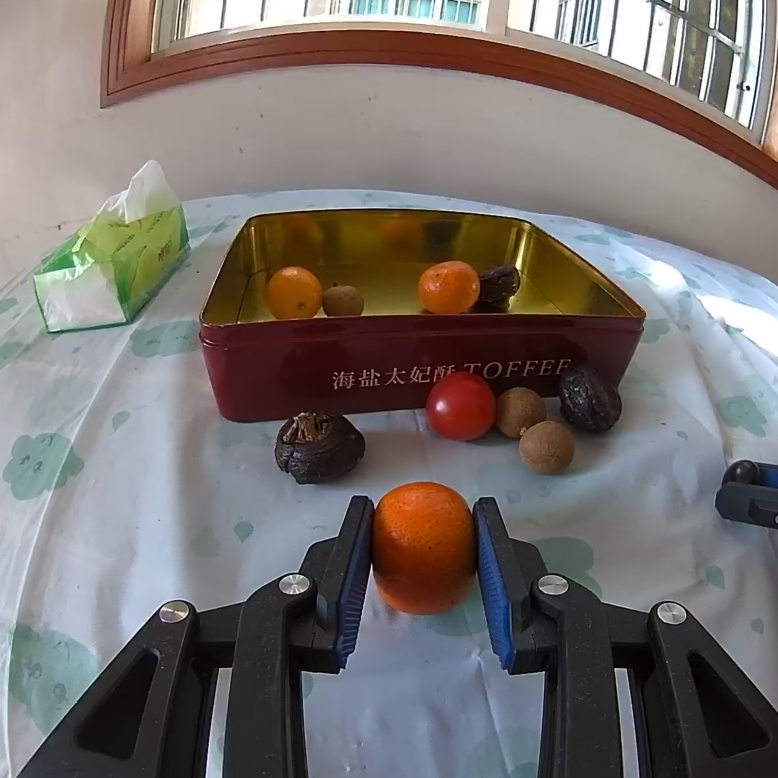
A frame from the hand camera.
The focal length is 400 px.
Input: How much is the width of the red tomato @ (x=460, y=404)? Tell me briefly.
Output: Maybe 3.0 cm.
Input: Is the red tomato @ (x=460, y=404) farther from the camera than the large orange @ (x=294, y=289), or is it the other way around? Tell me briefly.
Output: The large orange is deeper.
